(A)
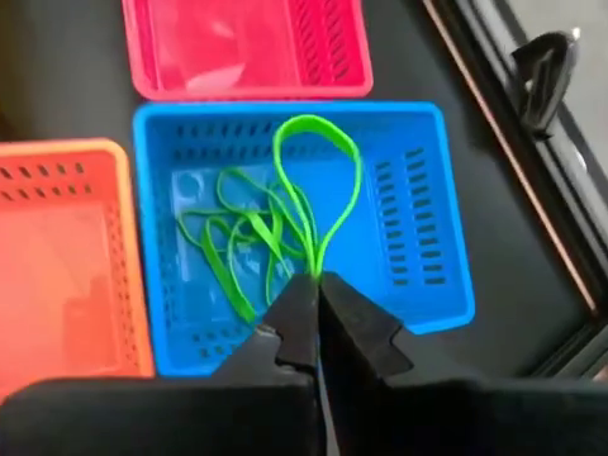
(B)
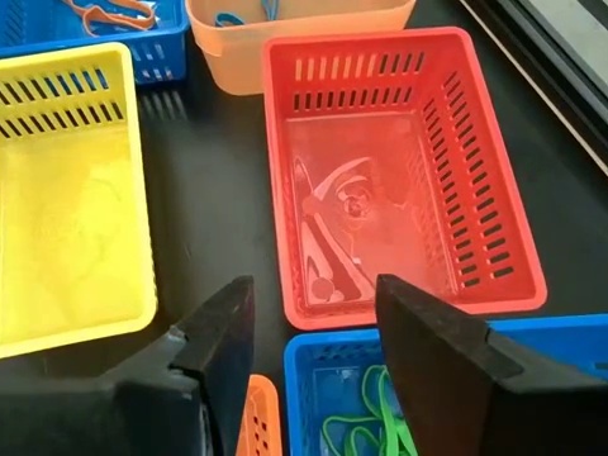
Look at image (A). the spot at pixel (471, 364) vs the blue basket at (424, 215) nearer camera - the blue basket at (424, 215)
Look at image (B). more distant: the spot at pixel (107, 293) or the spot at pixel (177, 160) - the spot at pixel (177, 160)
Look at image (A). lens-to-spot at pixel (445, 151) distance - 0.219 meters
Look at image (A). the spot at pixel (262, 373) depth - 0.060 meters
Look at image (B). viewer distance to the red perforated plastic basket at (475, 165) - 0.222 meters
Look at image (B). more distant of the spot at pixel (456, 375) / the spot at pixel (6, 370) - the spot at pixel (6, 370)
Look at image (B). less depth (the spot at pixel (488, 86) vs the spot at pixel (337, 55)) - the spot at pixel (337, 55)
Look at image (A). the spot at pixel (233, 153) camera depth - 0.219 meters
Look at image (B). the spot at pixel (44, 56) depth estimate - 0.206 meters
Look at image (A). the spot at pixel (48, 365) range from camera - 0.185 meters
